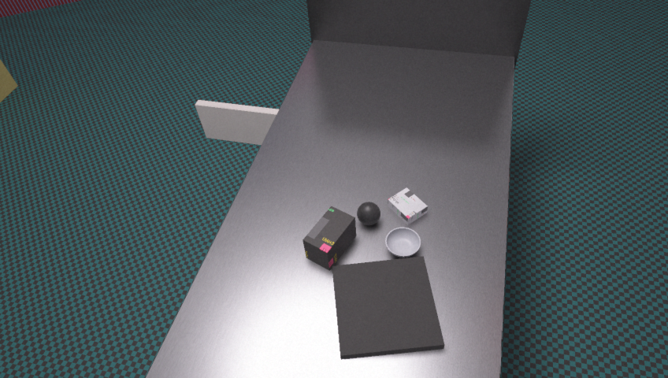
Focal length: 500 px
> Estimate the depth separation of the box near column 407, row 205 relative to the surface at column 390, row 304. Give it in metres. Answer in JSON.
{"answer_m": 0.18}
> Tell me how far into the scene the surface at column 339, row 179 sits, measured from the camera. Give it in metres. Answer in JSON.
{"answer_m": 1.44}
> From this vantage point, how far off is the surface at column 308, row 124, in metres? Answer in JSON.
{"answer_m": 1.61}
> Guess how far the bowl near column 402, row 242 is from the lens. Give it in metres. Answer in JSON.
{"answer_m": 1.28}
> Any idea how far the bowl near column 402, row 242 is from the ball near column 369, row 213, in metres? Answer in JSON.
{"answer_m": 0.11}
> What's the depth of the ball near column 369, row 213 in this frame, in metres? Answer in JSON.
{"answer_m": 1.28}
